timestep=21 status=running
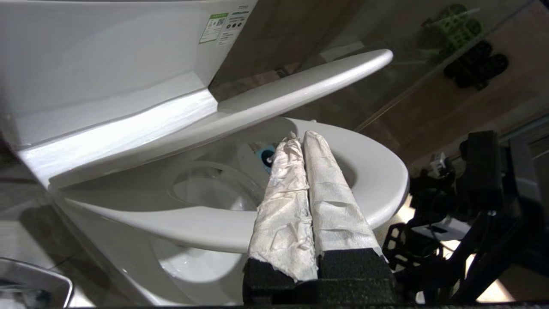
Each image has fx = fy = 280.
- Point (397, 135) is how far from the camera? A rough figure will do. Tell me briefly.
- The camera is separated from point (397, 135) by 166 centimeters.
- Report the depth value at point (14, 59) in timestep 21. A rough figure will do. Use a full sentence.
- In camera coordinates, point (14, 59) in timestep 21 has a depth of 31 centimeters.
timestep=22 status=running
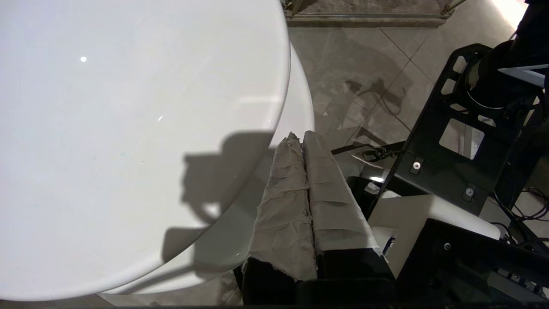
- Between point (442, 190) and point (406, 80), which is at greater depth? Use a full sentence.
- Of the pair point (442, 190) and point (406, 80), the one farther out is point (406, 80).
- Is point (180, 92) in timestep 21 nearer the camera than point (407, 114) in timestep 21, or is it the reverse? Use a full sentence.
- Between point (180, 92) in timestep 21 and point (407, 114) in timestep 21, the one more in the foreground is point (180, 92) in timestep 21.
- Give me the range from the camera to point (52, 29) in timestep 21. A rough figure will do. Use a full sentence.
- Looking through the camera, point (52, 29) in timestep 21 is about 30 centimeters away.
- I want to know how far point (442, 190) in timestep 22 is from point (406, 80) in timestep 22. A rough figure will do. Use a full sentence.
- In the real scene, point (442, 190) in timestep 22 and point (406, 80) in timestep 22 are separated by 61 centimeters, point to point.
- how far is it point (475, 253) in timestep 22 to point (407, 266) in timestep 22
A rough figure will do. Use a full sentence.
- Taking depth into account, point (475, 253) in timestep 22 and point (407, 266) in timestep 22 are 5 centimeters apart.
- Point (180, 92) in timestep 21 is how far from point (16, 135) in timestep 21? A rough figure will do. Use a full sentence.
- A string stretched from point (16, 135) in timestep 21 to point (180, 92) in timestep 21 would measure 30 centimeters.
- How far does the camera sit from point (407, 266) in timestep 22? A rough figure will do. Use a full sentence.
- The estimated depth of point (407, 266) in timestep 22 from the camera is 22 centimeters.
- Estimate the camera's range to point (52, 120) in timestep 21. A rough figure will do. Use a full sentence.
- Point (52, 120) in timestep 21 appears at a camera distance of 43 centimeters.
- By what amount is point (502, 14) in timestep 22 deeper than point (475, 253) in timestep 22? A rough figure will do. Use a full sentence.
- Measured from the camera, point (502, 14) in timestep 22 sits behind point (475, 253) in timestep 22 by 84 centimeters.
